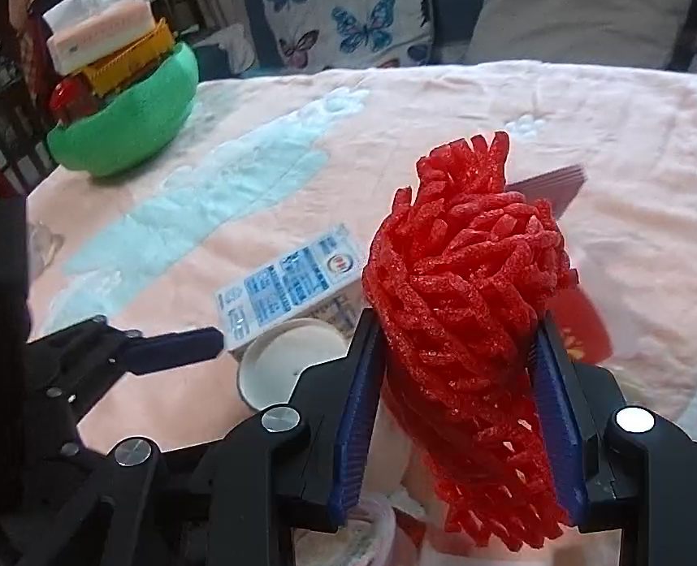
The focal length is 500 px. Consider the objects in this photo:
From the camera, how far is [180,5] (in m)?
1.85

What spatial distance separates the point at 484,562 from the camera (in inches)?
8.17

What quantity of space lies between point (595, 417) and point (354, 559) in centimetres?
13.9

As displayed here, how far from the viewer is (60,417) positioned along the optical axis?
17.4 cm

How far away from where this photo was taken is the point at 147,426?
0.34 meters

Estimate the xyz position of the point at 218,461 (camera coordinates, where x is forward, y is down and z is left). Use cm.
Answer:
(7.4, 2.8, 2.1)

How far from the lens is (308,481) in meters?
0.07

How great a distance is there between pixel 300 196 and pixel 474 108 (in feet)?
0.65

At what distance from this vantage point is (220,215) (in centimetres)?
51.3

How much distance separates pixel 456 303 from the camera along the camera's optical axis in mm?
116

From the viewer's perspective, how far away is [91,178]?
2.410ft

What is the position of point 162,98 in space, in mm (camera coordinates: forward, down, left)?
(612, -232, 261)

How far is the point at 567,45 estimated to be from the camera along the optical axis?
35.97 inches

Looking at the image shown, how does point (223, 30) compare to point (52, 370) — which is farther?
point (223, 30)

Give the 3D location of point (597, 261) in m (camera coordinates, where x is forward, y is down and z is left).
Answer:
(0.296, -0.011, -0.160)

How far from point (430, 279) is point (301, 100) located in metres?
0.59

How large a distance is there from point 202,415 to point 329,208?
214 mm

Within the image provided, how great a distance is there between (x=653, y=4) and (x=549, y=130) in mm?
737

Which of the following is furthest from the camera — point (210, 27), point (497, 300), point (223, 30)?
point (210, 27)

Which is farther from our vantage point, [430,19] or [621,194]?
[430,19]

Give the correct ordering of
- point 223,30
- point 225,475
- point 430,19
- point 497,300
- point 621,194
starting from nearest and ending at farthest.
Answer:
point 225,475
point 497,300
point 621,194
point 430,19
point 223,30

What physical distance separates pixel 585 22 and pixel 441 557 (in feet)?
3.46

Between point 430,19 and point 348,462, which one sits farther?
point 430,19
